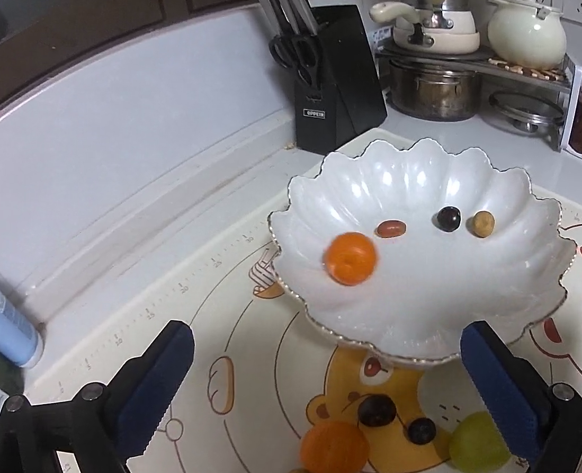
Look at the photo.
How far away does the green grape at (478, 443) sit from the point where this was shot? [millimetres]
148
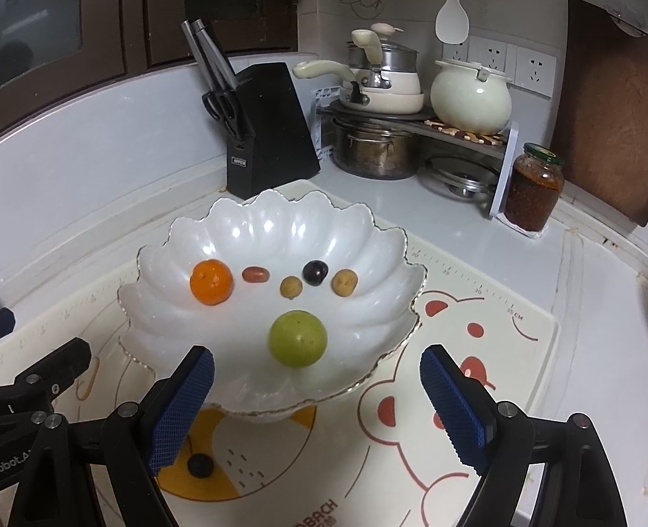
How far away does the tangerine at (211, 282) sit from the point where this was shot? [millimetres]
284
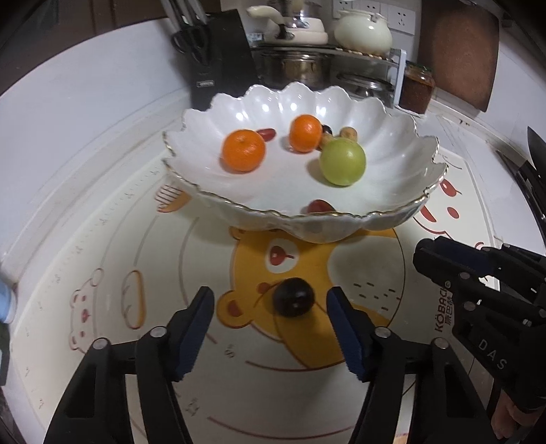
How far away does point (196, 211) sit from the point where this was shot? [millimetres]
209
